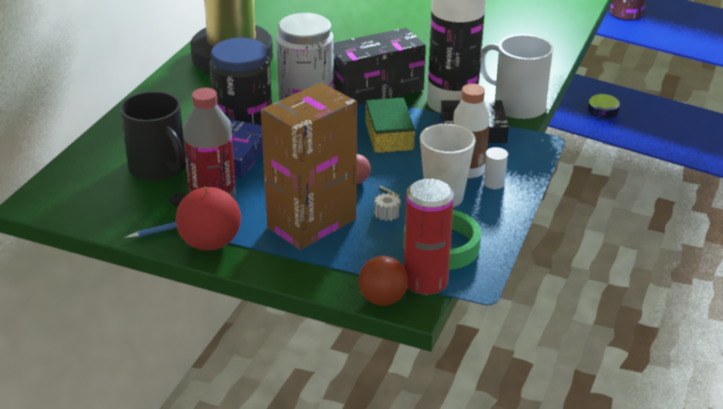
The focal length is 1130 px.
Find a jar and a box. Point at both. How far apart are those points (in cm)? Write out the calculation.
Jar: pixel (241, 78), depth ~ 155.4 cm
Box: pixel (309, 164), depth ~ 132.8 cm
Gap in the image plane ~ 16.4 cm
Depth gap = 155.4 - 132.8 = 22.6 cm
Distance = sqrt(gap in the image plane**2 + depth gap**2) = sqrt(16.4**2 + 22.6**2) = 27.9 cm
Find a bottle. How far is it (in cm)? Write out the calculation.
Location: (209, 145)
Opposite edges: (185, 145), (232, 141)
Apparent size = sqrt((232 - 185)**2 + (145 - 141)**2) = 47 px
Actual size ~ 5.9 cm
Depth = focal length * actual size / apparent size = 1130 * 5.9 / 47 = 141.9 cm
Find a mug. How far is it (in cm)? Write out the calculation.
Location: (154, 137)
Opposite edges: (148, 91), (157, 180)
Apparent size = sqrt((157 - 148)**2 + (180 - 91)**2) = 89 px
Actual size ~ 12.2 cm
Depth = focal length * actual size / apparent size = 1130 * 12.2 / 89 = 154.9 cm
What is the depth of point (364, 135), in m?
1.607
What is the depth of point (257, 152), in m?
1.550
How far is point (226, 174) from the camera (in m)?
1.442
